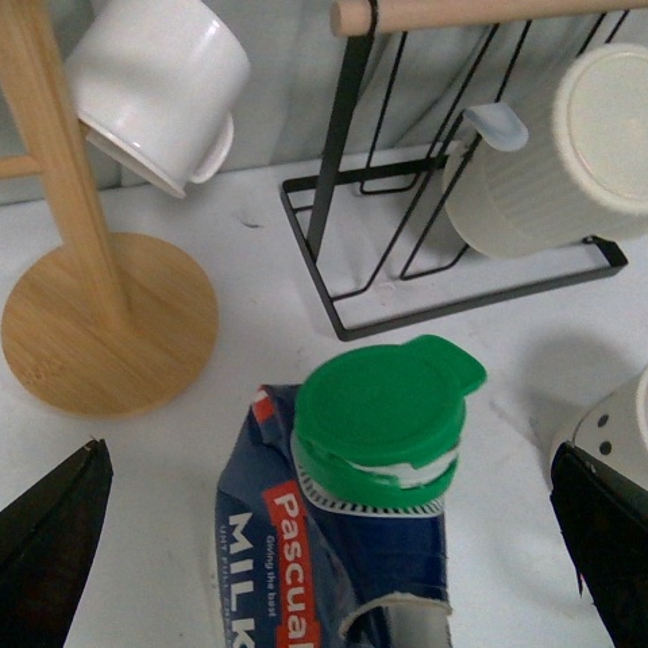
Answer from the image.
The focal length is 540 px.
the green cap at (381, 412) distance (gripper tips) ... 0.6 in.
